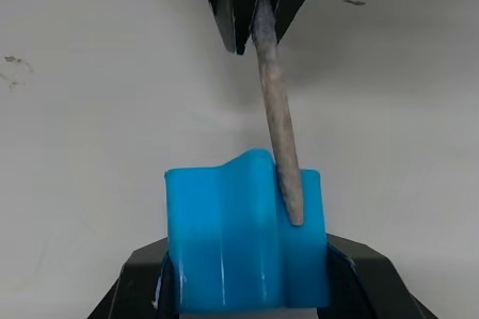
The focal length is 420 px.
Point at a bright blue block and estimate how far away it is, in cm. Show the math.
Position in the image: (239, 255)
Edges: (242, 154), (251, 310)
Size in pixels = √((251 − 242)² + (310 − 154)²) = 156 px
True size ≈ 3.0 cm
Distance from the camera = focal length × true size / size in pixels = 420 × 3.0 / 156 = 8.1 cm
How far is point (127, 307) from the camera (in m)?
0.068
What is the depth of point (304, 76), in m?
0.112
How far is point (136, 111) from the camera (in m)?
0.108
